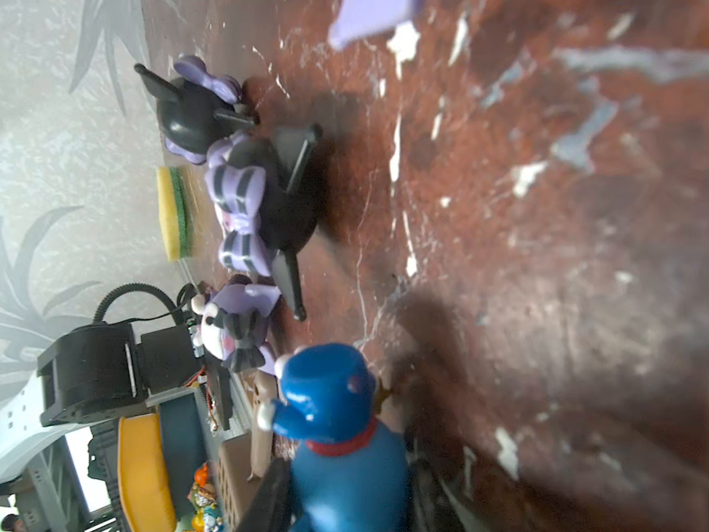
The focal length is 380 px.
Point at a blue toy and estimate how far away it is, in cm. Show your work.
Location: (346, 472)
Edges: (291, 463), (406, 452)
Size in the image = √((406 − 291)² + (463 − 452)²) = 116 px
Real size ≈ 2.6 cm
Distance = focal length × real size / size in the image = 380 × 2.6 / 116 = 8.5 cm
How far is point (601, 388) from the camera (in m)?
0.056
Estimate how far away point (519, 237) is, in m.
0.064
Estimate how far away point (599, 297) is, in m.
0.055
